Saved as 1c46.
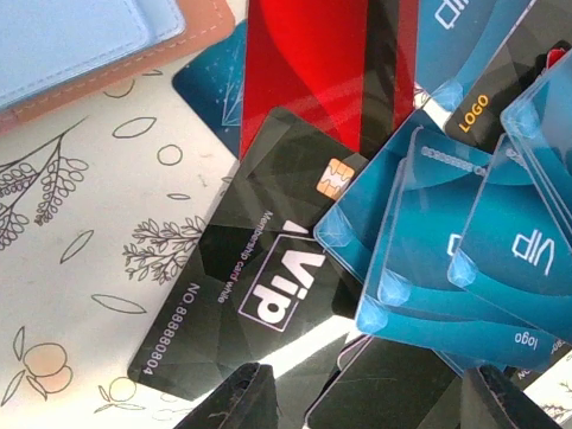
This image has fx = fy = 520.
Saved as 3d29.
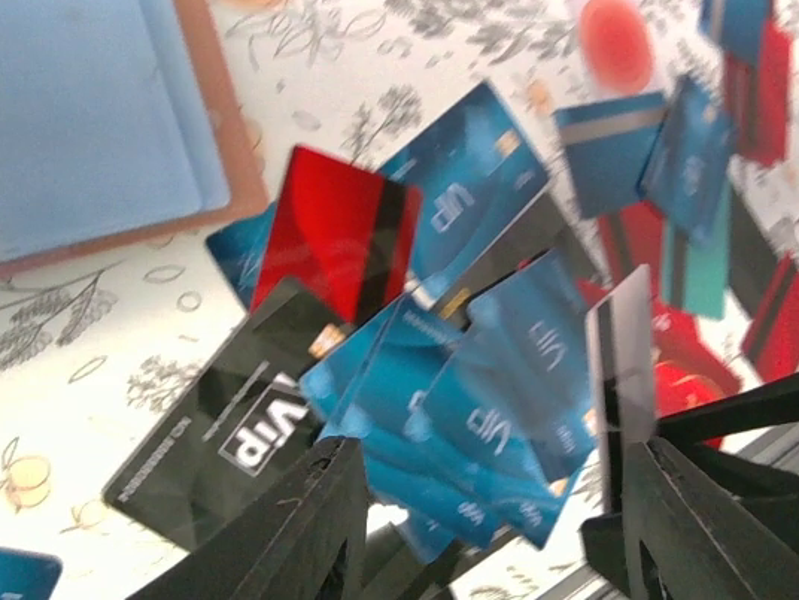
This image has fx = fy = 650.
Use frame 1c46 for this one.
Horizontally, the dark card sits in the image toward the right.
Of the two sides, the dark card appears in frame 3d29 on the left.
